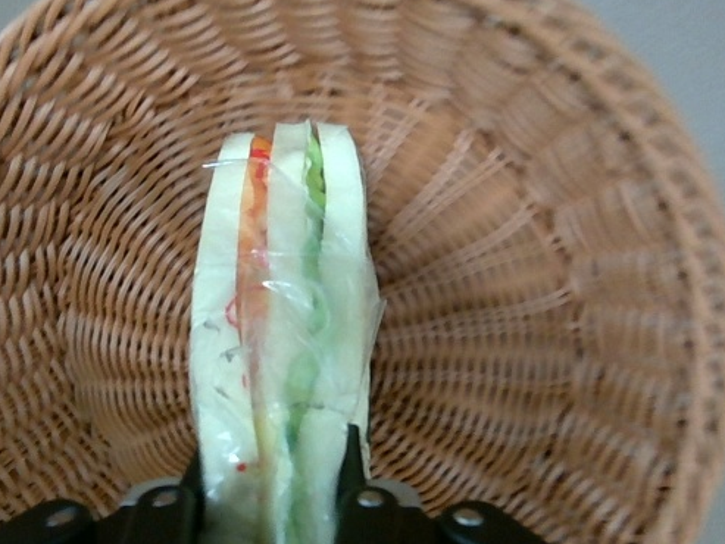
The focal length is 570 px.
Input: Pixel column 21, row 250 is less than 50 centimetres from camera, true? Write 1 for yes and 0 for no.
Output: 1
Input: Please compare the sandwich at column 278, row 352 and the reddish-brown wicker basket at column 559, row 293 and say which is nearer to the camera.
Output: sandwich
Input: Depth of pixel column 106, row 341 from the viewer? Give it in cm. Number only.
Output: 24.0
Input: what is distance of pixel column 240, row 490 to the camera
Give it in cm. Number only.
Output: 13.0
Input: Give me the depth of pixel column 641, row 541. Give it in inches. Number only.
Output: 7.8
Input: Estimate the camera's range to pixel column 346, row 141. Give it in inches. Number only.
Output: 6.6
